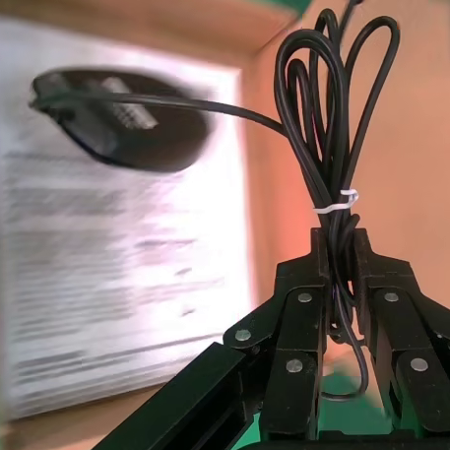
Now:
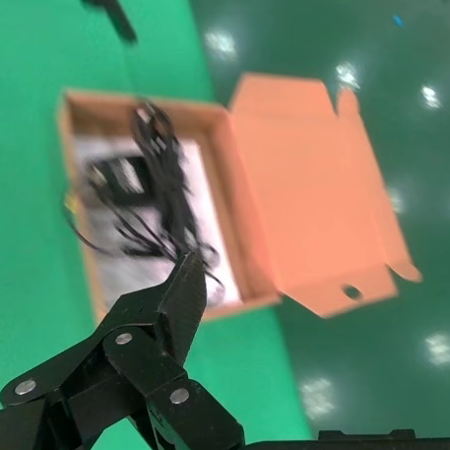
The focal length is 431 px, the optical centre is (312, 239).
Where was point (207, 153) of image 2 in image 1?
[249, 90]
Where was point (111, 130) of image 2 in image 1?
[86, 15]
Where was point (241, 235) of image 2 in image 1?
[285, 239]
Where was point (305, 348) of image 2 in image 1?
[348, 418]
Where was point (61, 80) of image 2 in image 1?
out of view
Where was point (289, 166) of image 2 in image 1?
[383, 136]
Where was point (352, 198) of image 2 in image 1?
out of view
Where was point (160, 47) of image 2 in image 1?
out of view
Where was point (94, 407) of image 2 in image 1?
on the gripper
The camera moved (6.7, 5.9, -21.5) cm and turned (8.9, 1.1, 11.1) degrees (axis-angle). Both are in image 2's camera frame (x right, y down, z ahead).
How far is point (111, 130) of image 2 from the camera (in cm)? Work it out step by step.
Match in image 1: (86, 15)
Lens distortion: small
With the camera's turn undone = (86, 15) rotated by (-8.9, -1.1, -11.1) degrees = (58, 137)
Disparity in x = 58 - 111 = -53 px
Pixels from centre = 58 - 312 = -254 px
Depth = (focal length * move right - pixels from centre * move ahead) / disparity = (431 * 6.7 - (-254) * (-21.5)) / (-53) = (2887.7 - 5461) / (-53) = -2573.3 / (-53) = 48.6 cm
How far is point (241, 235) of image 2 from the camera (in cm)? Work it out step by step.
Match in image 1: (285, 239)
Lens distortion: small
With the camera's turn undone = (285, 239) rotated by (-8.9, -1.1, -11.1) degrees = (283, 312)
Disparity in y = 312 - 235 = 77 px
Pixels from centre = 312 - 239 = 73 px
Depth = (focal length * move down - pixels from centre * move ahead) / disparity = (431 * 5.9 - 73 * (-21.5)) / 77 = (2542.9 - (-1569.5)) / 77 = 4112.4 / 77 = 53.4 cm
